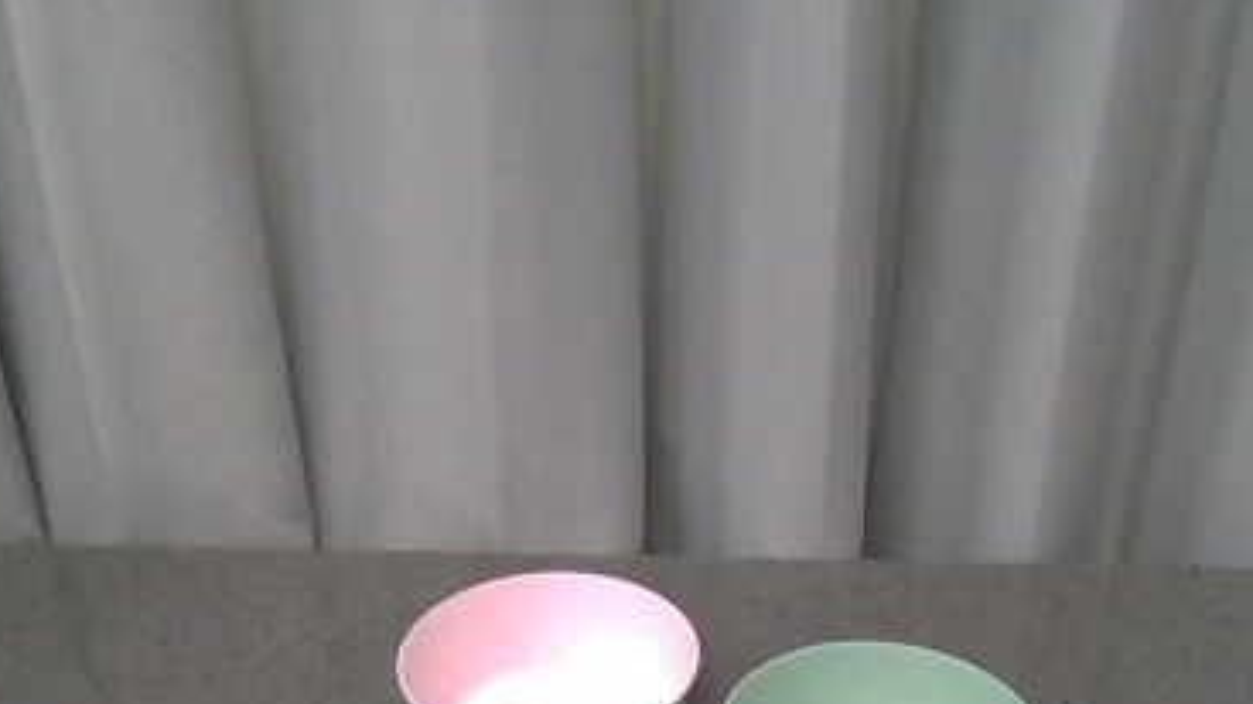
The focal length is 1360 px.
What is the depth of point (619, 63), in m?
0.587
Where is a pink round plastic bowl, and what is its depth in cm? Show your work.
Pixel: (547, 681)
Opposite edges: (404, 693), (684, 693)
Size in the image = 684 − 404 = 280 px
Real size ≈ 11.2 cm
Depth = focal length × real size ÷ size in the image = 1360 × 11.2 ÷ 280 = 54.4 cm
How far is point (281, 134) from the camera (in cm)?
60.8
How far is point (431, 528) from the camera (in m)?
0.705
